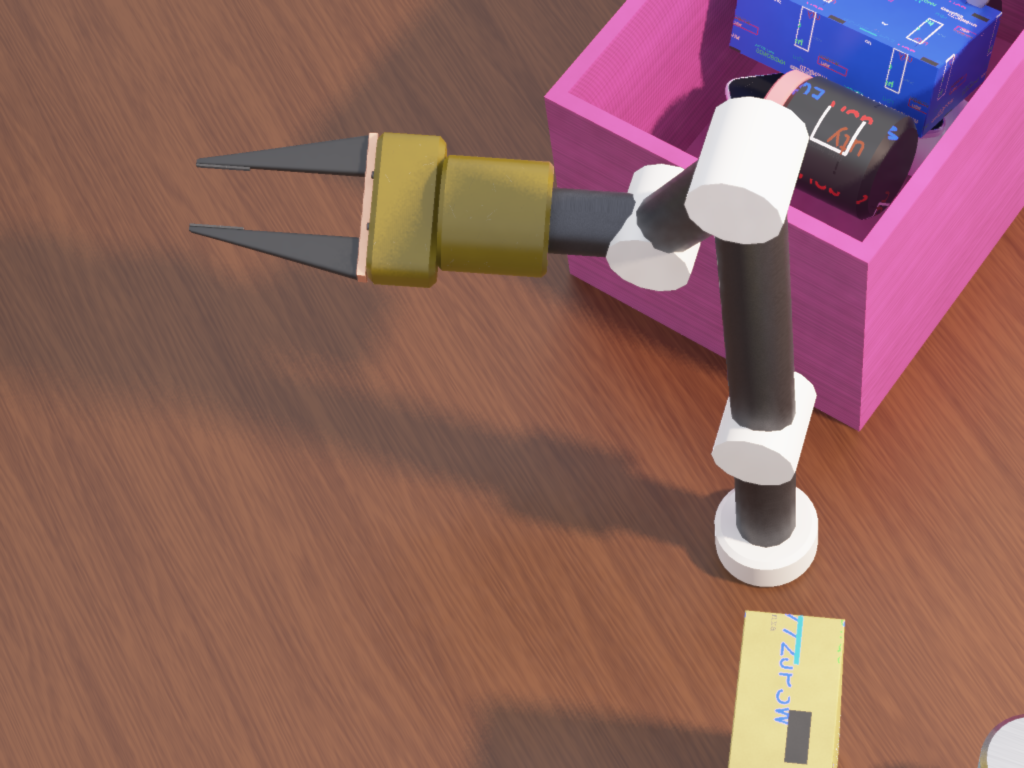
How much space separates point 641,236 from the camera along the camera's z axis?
1427 mm

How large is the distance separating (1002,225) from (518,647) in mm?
492

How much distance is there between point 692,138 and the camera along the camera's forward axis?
1.823m

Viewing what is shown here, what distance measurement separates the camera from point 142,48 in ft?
6.368

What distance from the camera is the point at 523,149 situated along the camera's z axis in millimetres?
1845

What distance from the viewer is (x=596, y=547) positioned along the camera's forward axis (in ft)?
5.428

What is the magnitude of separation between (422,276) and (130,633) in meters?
0.394

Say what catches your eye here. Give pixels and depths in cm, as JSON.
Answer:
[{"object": "jar", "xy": [848, 144], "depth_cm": 159.3}]

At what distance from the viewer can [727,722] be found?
5.167ft

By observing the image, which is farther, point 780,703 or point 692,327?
point 692,327

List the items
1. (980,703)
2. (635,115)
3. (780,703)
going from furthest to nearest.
(635,115), (980,703), (780,703)

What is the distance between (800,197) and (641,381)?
20.3 centimetres

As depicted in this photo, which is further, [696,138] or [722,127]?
[696,138]

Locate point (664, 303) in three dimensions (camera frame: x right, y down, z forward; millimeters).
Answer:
(114, -60, 1718)

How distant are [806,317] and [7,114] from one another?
724mm

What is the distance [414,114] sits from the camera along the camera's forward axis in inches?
73.81

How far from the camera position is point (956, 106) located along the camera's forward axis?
1.722 metres

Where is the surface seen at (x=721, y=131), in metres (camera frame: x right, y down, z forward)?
(0.114, -0.137, 1.252)
